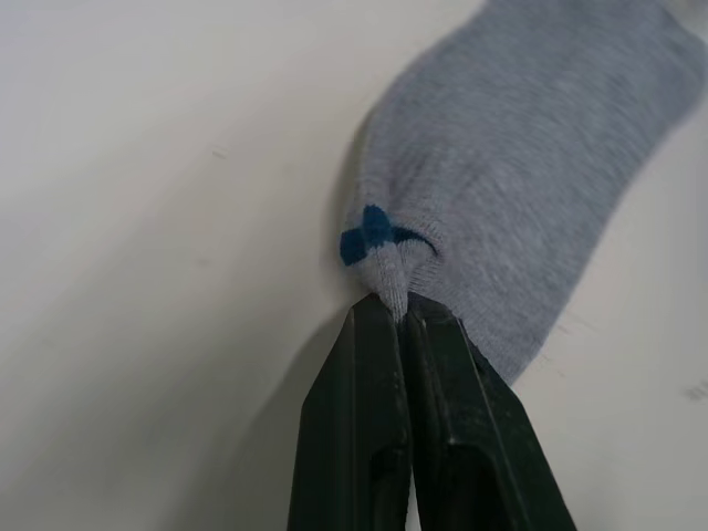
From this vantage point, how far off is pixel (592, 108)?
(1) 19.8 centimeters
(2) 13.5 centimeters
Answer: 2
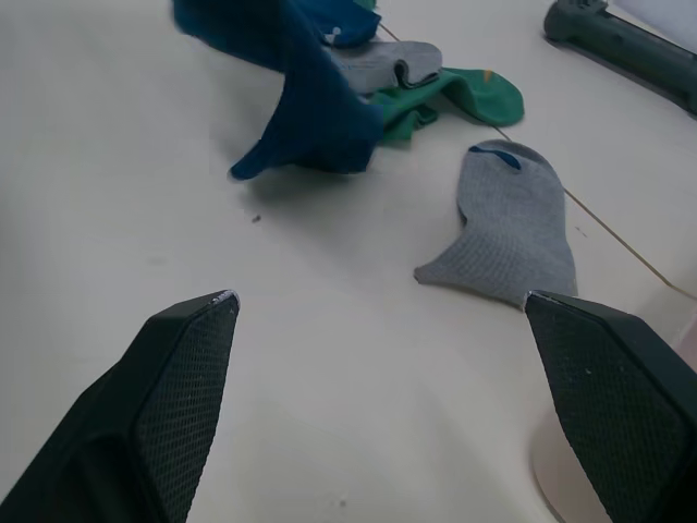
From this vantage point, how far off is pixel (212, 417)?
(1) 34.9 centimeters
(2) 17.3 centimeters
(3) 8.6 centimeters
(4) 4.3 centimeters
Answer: 3
